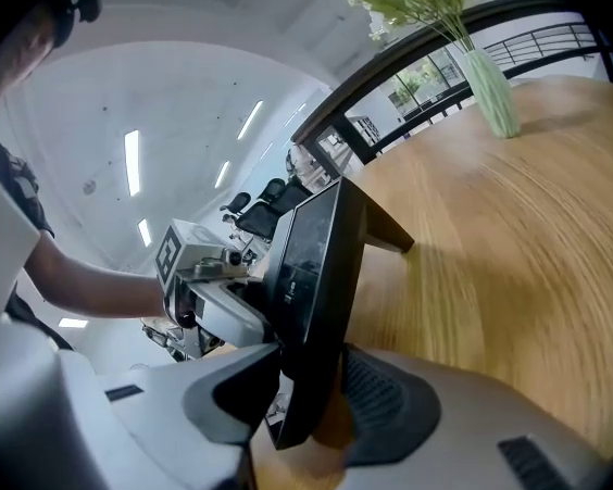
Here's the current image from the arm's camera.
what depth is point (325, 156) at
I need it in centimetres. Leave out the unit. 63.2
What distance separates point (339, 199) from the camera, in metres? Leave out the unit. 0.107
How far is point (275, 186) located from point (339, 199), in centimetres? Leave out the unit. 144.9
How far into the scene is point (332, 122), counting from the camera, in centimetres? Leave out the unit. 52.1
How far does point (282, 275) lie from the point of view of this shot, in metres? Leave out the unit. 0.126
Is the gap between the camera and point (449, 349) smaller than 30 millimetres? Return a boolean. false
